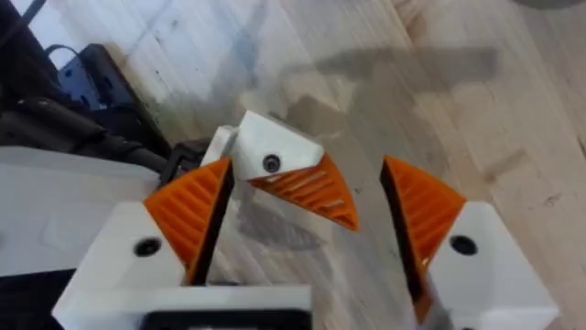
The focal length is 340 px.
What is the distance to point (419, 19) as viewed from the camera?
0.321m

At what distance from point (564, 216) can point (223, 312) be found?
1.274 feet

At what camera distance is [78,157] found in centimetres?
16.9

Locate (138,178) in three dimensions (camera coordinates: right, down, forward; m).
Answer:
(-0.088, 0.010, 0.186)

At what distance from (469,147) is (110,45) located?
16.17 inches

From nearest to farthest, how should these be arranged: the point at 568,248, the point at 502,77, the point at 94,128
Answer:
1. the point at 94,128
2. the point at 502,77
3. the point at 568,248

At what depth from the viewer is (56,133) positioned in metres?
0.198

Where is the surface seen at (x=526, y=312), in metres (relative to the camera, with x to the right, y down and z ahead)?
(0.065, 0.043, 0.094)

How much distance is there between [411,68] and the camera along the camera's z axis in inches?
13.12

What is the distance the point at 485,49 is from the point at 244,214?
310mm

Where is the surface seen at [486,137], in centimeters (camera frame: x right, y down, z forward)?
(19.1, -2.3, 33.7)

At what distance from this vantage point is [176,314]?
0.304ft

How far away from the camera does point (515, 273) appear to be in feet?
0.345

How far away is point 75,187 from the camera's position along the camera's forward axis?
15.9 cm

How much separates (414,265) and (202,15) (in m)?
0.337

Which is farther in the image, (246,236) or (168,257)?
(246,236)

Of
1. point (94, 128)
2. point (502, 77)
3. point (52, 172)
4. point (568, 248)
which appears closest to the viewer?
point (52, 172)

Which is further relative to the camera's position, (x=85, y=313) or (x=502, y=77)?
(x=502, y=77)

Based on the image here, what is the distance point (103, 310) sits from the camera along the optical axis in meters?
0.095

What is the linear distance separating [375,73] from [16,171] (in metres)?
0.297

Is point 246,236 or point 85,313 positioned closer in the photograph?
point 85,313

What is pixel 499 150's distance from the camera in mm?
338

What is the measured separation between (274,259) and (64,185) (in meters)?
0.295
